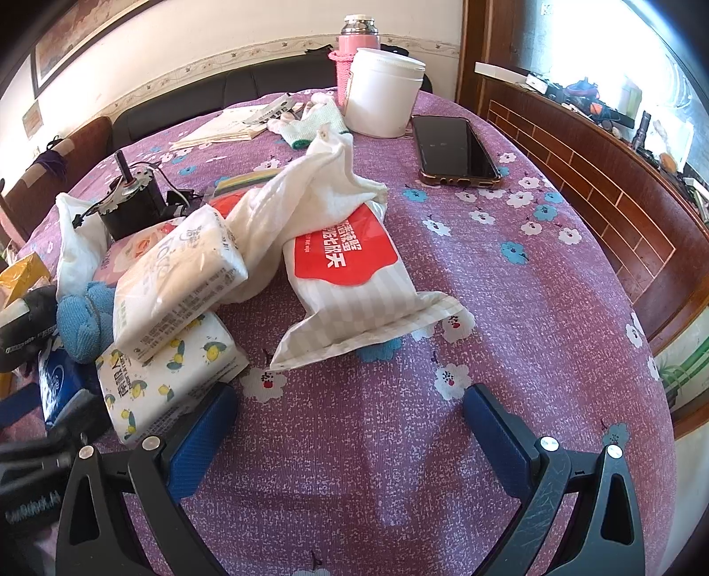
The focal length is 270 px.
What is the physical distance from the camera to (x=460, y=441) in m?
0.096

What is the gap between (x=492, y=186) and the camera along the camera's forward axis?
0.670 ft

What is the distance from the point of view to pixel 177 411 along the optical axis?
0.092 m

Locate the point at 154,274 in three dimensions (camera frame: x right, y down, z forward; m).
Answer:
(-0.079, -0.013, 0.088)

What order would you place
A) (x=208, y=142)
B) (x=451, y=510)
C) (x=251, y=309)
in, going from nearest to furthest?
(x=451, y=510), (x=251, y=309), (x=208, y=142)

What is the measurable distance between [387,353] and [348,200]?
0.249 feet

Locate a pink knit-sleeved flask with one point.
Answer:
(355,49)

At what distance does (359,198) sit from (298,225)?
1.54 inches

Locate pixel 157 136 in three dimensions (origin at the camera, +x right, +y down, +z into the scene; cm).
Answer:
(-45.5, -40.0, 42.5)

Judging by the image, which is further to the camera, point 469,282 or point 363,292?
point 469,282

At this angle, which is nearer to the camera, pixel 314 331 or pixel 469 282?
pixel 314 331

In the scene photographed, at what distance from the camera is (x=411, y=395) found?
10.9 cm

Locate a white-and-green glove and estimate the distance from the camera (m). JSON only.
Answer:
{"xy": [310, 122], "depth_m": 0.249}

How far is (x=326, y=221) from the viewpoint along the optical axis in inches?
4.64

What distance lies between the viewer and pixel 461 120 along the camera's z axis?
266mm

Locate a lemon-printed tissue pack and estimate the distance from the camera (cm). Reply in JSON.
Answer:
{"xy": [173, 377], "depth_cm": 9.0}

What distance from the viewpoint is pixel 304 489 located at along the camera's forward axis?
0.282 ft

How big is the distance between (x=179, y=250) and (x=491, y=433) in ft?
0.448

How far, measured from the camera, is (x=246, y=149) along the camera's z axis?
0.275m

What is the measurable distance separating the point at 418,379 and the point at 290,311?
0.232 feet

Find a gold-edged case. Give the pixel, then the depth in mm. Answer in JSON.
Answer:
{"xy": [457, 149], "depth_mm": 228}

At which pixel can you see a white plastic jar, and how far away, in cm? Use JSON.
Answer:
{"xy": [381, 95], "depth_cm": 23.0}
